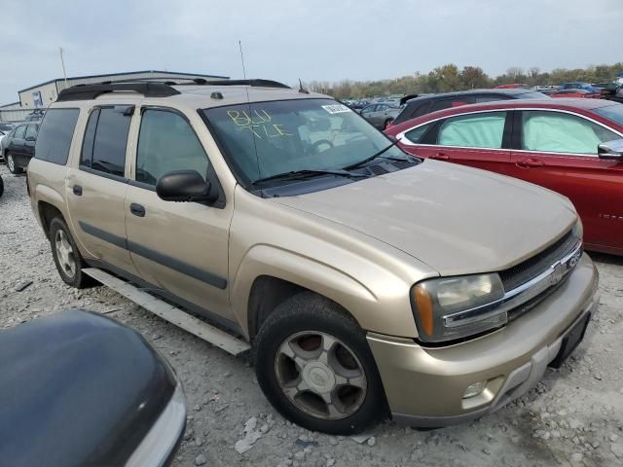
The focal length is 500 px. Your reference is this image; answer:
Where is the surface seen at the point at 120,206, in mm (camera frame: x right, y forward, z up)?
(-1307, 3436, 183)

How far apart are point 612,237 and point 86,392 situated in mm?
4292

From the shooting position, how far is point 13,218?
8.40 m

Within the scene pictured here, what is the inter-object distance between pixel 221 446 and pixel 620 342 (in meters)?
2.56

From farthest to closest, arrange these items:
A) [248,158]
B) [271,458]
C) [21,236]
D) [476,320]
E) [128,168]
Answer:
[21,236] → [128,168] → [248,158] → [271,458] → [476,320]

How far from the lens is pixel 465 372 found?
1.98 meters

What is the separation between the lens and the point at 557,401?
270cm

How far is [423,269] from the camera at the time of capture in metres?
2.02

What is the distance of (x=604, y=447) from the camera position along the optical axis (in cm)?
236

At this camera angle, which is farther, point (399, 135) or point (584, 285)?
point (399, 135)

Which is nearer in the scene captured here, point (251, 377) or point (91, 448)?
point (91, 448)

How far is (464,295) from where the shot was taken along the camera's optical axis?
80.3 inches

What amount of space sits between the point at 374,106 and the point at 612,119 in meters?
18.6

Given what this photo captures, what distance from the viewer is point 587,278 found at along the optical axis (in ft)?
8.77

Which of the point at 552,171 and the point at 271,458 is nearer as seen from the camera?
the point at 271,458

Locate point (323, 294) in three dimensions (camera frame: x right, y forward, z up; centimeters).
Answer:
(5, 223, -27)

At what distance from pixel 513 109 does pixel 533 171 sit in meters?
0.73

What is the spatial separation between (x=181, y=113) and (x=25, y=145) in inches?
474

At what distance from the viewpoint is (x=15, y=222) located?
8062mm

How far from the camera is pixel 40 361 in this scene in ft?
4.91

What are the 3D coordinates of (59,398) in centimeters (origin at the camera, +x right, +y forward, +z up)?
(-67, 134, -44)

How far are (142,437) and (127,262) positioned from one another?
8.06 feet

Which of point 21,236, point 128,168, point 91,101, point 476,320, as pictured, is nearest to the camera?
point 476,320
